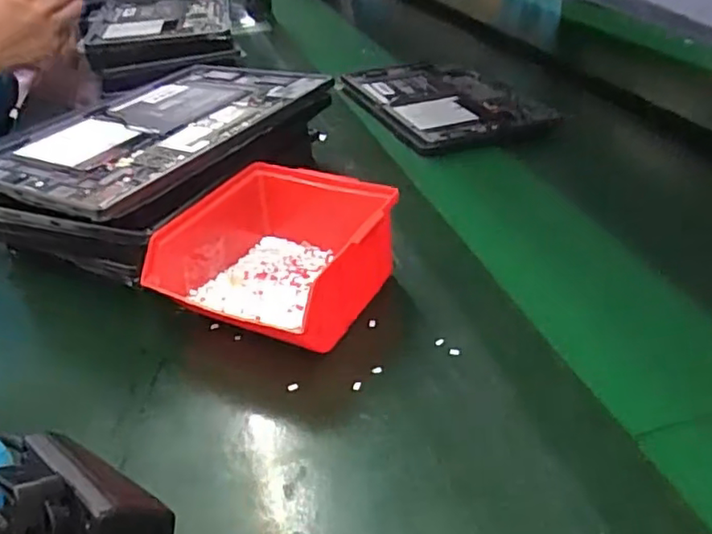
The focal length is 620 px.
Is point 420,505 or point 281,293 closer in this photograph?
point 420,505

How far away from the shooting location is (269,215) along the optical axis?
1.566ft

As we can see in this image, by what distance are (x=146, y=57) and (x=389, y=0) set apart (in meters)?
0.769

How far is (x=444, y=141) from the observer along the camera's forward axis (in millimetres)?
649

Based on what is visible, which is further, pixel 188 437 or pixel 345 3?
pixel 345 3

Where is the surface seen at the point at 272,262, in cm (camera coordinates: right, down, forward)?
(-6.3, -0.3, 46.5)

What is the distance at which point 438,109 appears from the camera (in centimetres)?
71.6

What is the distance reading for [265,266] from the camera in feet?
1.490

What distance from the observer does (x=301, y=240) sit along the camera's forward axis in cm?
47.7

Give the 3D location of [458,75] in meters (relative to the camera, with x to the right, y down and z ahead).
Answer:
(0.132, -0.246, 0.799)

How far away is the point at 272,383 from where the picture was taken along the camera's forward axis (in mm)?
368

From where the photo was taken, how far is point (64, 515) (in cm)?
20.0

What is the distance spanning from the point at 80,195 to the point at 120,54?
407 millimetres

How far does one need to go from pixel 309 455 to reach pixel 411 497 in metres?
0.057

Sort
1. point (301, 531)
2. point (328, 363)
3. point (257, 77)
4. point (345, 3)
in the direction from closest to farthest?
point (301, 531), point (328, 363), point (257, 77), point (345, 3)

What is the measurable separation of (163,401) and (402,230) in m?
0.228

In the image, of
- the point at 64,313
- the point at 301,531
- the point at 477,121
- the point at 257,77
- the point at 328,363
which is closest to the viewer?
the point at 301,531

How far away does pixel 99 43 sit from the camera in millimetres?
749

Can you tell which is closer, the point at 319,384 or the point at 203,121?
the point at 319,384

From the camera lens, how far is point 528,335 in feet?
1.296

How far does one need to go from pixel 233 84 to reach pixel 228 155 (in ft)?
0.511

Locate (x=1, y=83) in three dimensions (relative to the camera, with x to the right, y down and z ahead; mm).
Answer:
(-438, -227, 766)

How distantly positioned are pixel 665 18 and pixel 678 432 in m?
0.591
